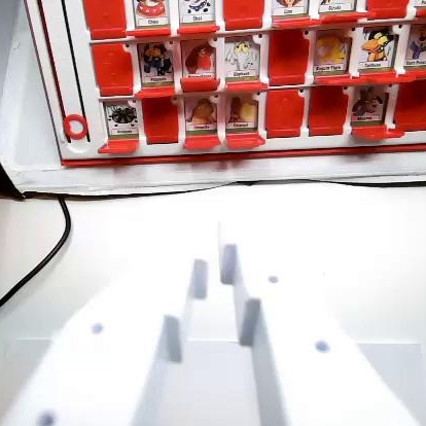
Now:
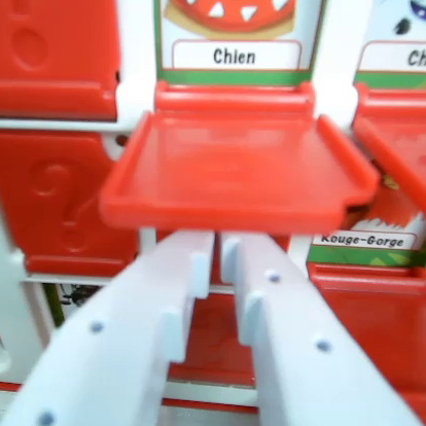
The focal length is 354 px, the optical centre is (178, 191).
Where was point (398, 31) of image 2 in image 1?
[188, 12]
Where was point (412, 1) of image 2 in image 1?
[189, 5]
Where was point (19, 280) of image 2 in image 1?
[97, 98]
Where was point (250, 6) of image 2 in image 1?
[154, 9]
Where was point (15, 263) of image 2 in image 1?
[97, 91]
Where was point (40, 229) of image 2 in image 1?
[105, 77]
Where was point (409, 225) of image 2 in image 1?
[210, 69]
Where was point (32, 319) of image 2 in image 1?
[100, 118]
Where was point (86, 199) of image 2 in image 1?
[118, 64]
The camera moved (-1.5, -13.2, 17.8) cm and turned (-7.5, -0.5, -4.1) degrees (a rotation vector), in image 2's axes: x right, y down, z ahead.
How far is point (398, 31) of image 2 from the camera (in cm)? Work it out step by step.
Match in image 1: (188, 12)
Lens distortion: small
With the camera's turn undone = (188, 12) rotated by (7.5, 0.5, 4.1) degrees = (208, -49)
Shift in x = 208 - 398 = -190 px
Pixels from centre = 208 - 178 = 30 px
Depth = (focal length · move right - pixels from centre · move ahead) / shift = (354 · (-1.5) - 30 · 17.8) / (-190) = (-531 - 534) / (-190) = -1065 / (-190) = 5.6 cm
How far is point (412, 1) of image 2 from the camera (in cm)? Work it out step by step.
Match in image 1: (189, 5)
Lens distortion: small
With the camera's turn undone = (189, 5) rotated by (7.5, 0.5, 4.1) degrees = (209, -57)
Shift in x = 209 - 412 = -203 px
Pixels from centre = 209 - 178 = 31 px
Depth = (focal length · move right - pixels from centre · move ahead) / shift = (354 · (-1.5) - 31 · 17.8) / (-203) = (-531 - 551.8) / (-203) = -1082.8 / (-203) = 5.3 cm
